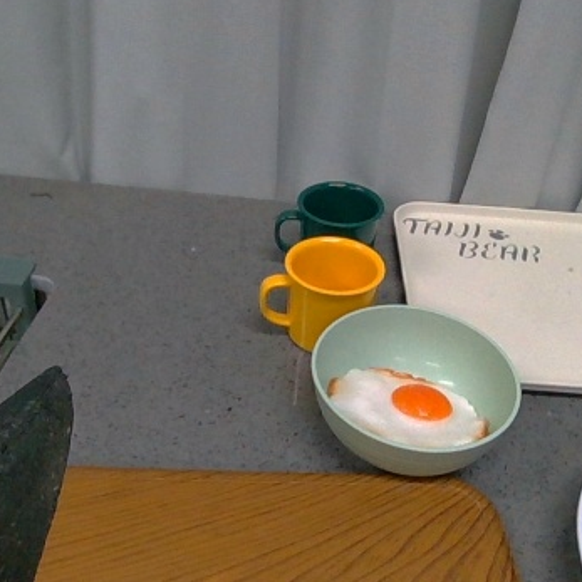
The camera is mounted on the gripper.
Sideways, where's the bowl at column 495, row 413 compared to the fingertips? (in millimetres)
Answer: Right by 127 millimetres.
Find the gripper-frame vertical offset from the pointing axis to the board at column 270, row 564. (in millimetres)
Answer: Down by 249 millimetres.
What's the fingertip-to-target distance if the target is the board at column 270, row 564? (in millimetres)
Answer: 292 millimetres.
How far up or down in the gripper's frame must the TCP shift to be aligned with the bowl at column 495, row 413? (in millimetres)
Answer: Down by 230 millimetres.
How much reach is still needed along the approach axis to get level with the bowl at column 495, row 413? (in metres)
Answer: 0.249 metres.
